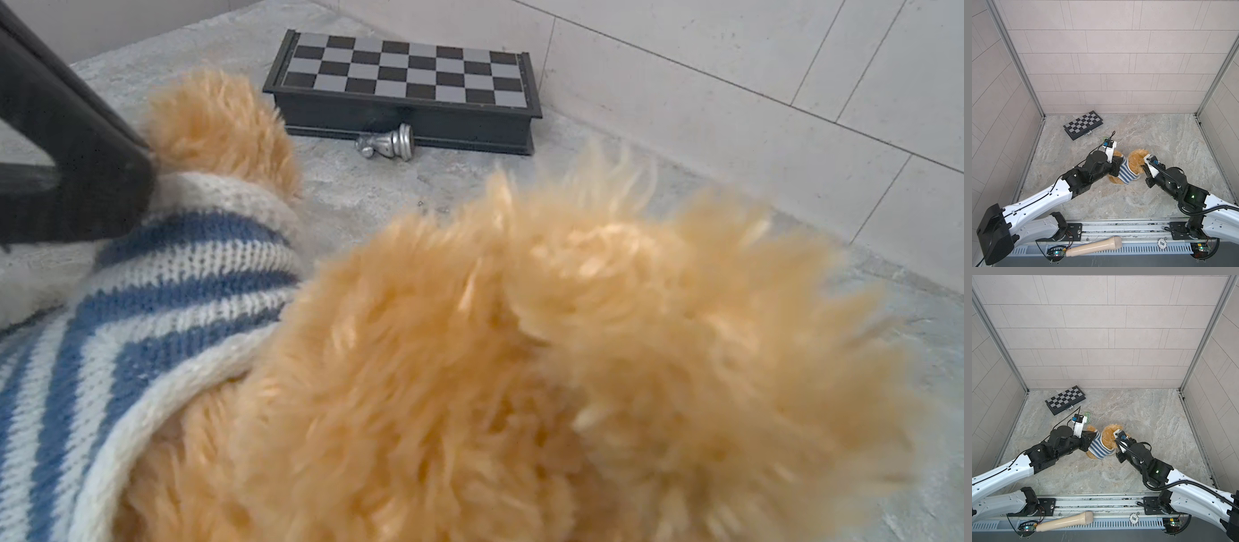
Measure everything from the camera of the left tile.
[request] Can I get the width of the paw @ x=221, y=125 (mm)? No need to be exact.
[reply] 33
